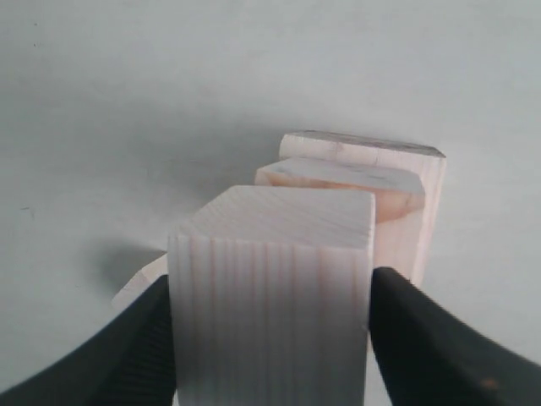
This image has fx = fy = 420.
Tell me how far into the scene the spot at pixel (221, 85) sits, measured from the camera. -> About 30.3cm
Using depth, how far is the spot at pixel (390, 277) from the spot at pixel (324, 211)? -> About 2.4cm
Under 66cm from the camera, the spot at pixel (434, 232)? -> Yes
